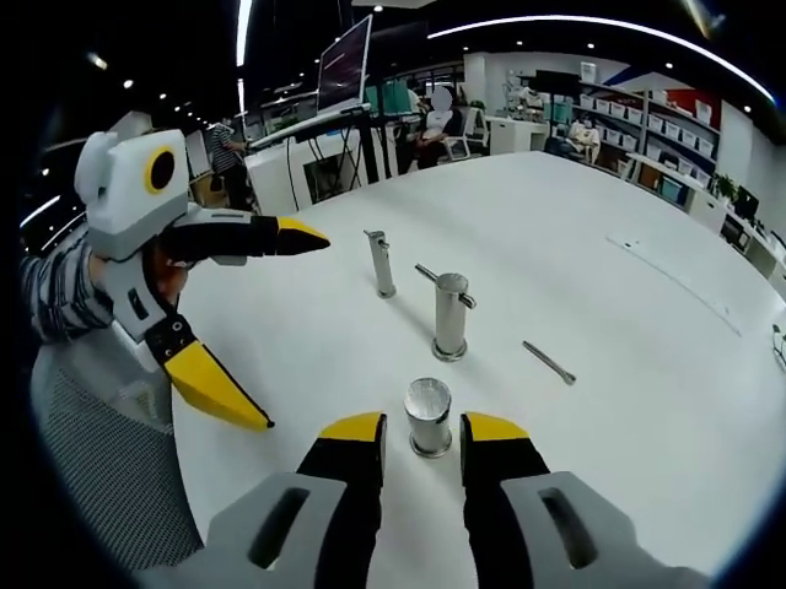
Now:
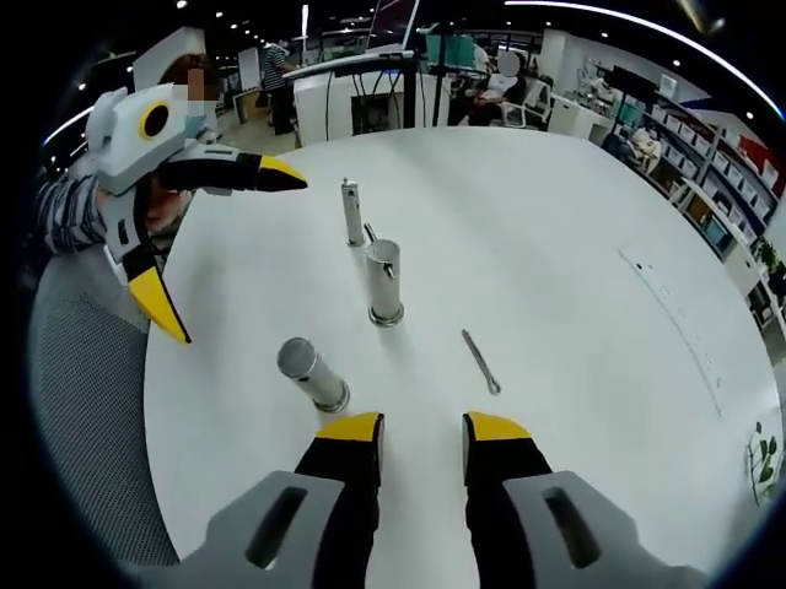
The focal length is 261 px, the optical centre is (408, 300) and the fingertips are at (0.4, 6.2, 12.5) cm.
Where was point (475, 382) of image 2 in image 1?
[553, 380]
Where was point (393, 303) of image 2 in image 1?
[458, 337]
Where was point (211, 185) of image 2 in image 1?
[223, 254]
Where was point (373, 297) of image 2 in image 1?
[437, 336]
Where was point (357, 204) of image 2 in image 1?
[386, 253]
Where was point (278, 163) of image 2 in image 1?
[295, 223]
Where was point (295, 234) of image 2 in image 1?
[320, 299]
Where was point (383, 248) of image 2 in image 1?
[452, 280]
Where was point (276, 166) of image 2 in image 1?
[295, 226]
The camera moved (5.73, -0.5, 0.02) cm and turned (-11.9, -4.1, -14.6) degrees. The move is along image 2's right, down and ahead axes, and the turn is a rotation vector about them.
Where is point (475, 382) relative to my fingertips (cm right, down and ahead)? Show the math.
In image 1: (553, 380)
Lens distortion: too large to triangulate
Estimated depth ~ 16.7 cm
Right of the camera ~ 4.6 cm
Down from the camera ~ 5.6 cm
From the fingertips = (right, down, depth) - fingertips = (4.6, 5.6, 16.7) - (0.4, 6.2, 12.5) = (4.2, -0.6, 4.2) cm
Between the fingers? no
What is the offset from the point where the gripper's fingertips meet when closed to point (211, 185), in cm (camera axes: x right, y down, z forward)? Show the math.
In image 1: (223, 254)
Lens distortion: too large to triangulate
Estimated depth ~ 16.0 cm
Right of the camera ~ -16.9 cm
Down from the camera ~ -9.9 cm
From the fingertips = (right, down, depth) - fingertips = (-16.9, -9.9, 16.0) - (0.4, 6.2, 12.5) = (-17.3, -16.1, 3.5) cm
Between the fingers? no
